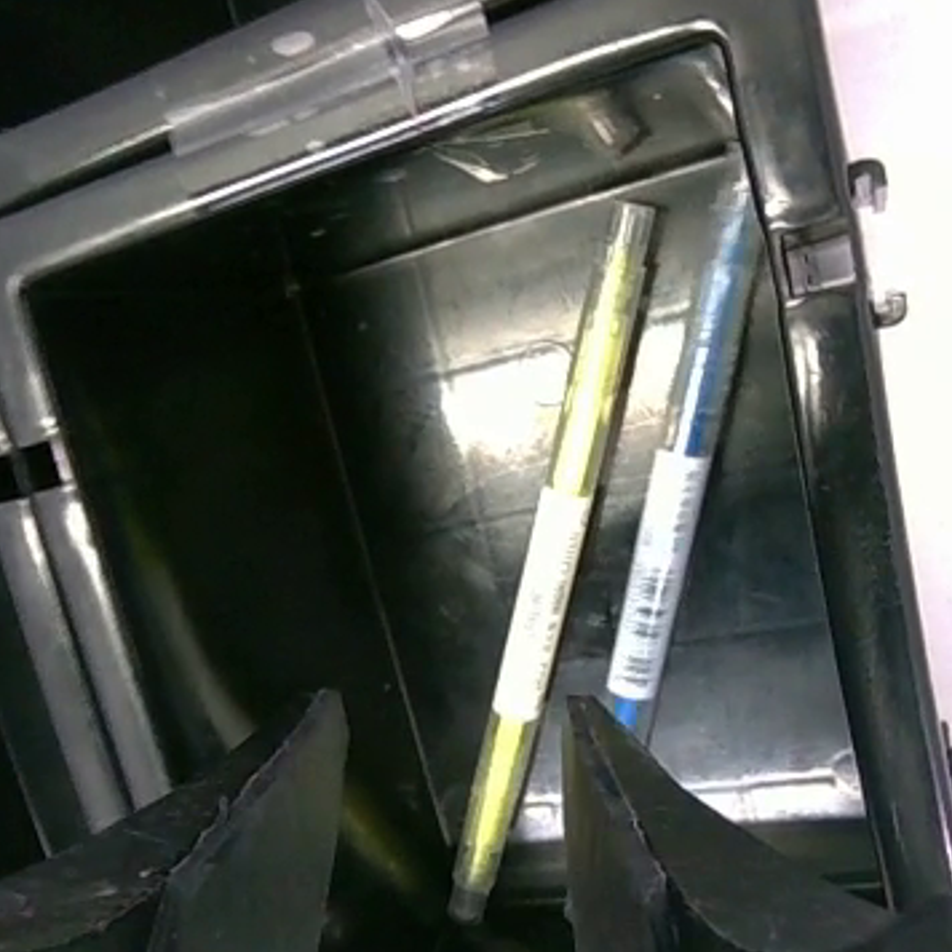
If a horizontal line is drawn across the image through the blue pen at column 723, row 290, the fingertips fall below it.
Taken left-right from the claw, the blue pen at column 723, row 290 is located 0.046 metres right.
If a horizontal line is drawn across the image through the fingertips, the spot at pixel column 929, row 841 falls below it.
